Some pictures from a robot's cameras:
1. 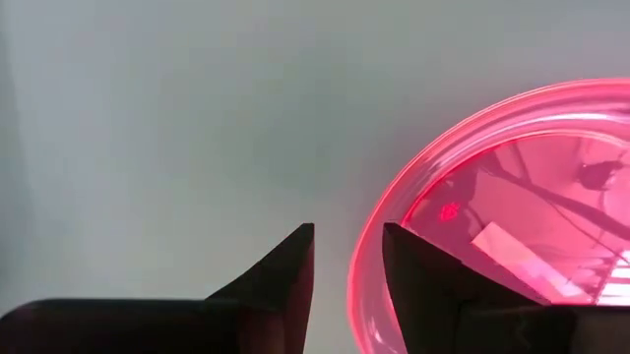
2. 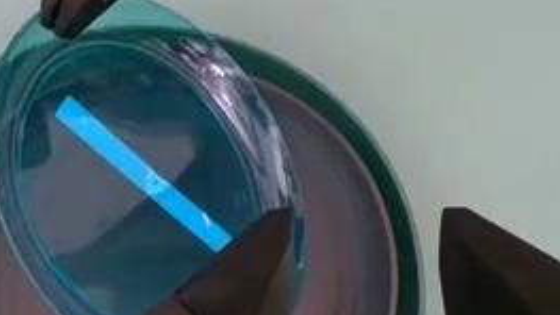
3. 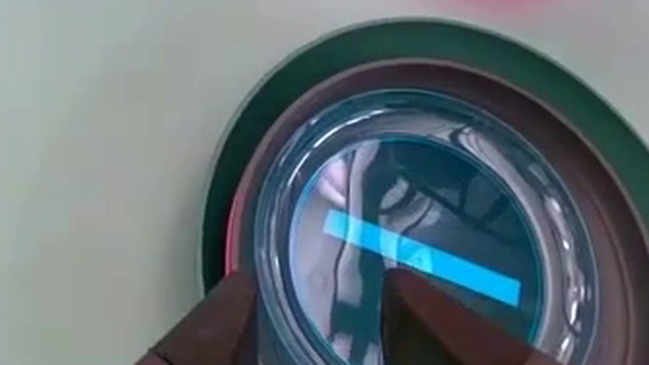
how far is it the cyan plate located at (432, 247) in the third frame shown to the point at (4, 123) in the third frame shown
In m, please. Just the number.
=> 0.201
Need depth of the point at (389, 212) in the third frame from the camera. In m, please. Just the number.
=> 0.293
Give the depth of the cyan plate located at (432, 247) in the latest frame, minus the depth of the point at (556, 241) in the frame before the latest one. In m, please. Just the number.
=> -0.054
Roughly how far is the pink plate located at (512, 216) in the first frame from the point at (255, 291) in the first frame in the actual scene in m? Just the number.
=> 0.103
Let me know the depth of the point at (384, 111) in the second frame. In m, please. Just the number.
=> 0.377
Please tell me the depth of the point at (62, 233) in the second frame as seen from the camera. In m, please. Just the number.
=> 0.296
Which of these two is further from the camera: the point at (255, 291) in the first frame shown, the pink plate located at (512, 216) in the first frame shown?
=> pink plate located at (512, 216) in the first frame shown
